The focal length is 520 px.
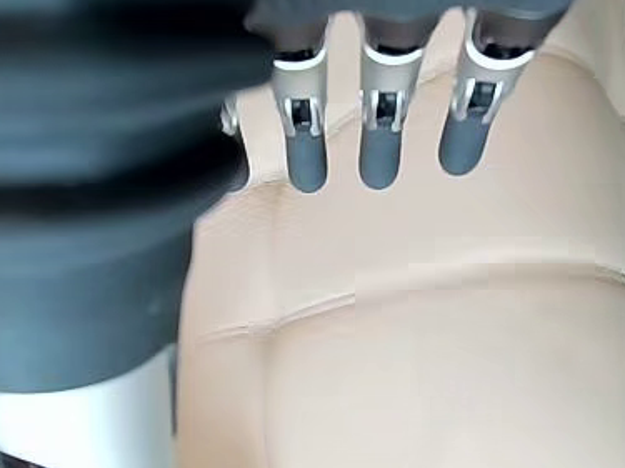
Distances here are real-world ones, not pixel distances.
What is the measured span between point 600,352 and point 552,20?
0.330 meters

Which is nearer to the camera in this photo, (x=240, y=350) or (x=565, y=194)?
(x=565, y=194)

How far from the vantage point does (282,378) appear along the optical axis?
53.8 cm

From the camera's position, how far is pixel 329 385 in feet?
1.584

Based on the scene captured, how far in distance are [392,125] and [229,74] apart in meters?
0.110

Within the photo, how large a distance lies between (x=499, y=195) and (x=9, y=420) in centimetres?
41.0

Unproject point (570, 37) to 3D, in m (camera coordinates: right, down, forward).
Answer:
(0.212, -0.160, 0.475)

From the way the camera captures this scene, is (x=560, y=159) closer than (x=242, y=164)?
No

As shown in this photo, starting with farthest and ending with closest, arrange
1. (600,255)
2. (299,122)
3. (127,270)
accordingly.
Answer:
1. (600,255)
2. (299,122)
3. (127,270)

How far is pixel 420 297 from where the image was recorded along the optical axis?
436mm

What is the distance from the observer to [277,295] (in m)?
0.575

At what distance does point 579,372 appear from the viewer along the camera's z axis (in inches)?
14.42

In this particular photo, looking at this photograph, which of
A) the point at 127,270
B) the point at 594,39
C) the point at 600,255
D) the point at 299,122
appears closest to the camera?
the point at 127,270

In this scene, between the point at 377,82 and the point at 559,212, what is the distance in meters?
0.317

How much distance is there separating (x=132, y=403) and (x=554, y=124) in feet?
1.449

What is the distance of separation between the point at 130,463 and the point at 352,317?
1.344 feet

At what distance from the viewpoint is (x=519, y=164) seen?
43.2 centimetres

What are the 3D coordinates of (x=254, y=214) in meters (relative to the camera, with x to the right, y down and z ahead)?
(-0.072, -0.024, 0.647)

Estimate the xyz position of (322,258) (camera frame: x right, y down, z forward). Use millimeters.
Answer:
(10, 26, 533)

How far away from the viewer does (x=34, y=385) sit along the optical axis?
2.42 inches

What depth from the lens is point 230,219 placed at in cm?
68.4

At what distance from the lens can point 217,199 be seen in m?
0.071
